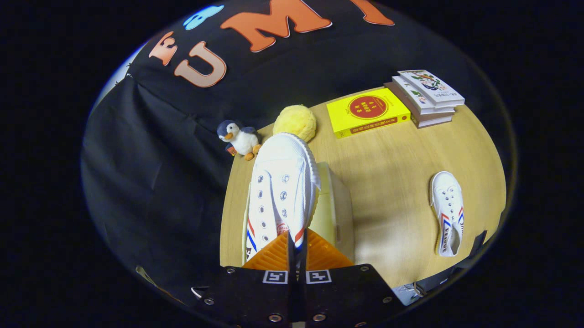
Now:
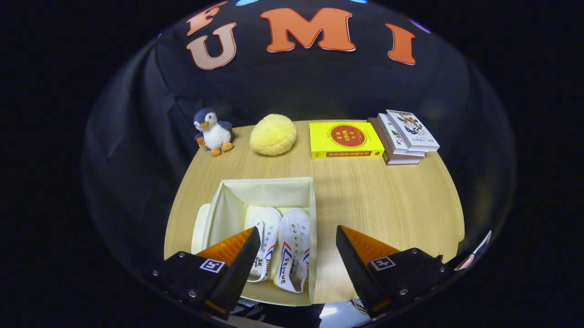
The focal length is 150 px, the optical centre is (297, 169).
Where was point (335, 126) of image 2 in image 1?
[352, 101]
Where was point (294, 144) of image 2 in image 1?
[317, 129]
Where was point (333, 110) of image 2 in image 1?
[346, 85]
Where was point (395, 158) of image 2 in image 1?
[424, 119]
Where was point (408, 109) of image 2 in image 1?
[417, 67]
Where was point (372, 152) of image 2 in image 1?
[398, 117]
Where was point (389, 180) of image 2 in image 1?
[424, 145]
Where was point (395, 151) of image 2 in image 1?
[422, 112]
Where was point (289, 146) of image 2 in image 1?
[311, 133]
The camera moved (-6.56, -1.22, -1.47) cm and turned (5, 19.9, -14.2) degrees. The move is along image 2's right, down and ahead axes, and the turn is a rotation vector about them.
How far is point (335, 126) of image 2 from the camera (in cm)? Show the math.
Same point in image 1: (352, 101)
Lens distortion: too large to triangulate
Depth by eye: about 57.6 cm
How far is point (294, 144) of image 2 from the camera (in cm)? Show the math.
Same point in image 1: (317, 129)
Lens distortion: too large to triangulate
Depth by eye: about 58.1 cm
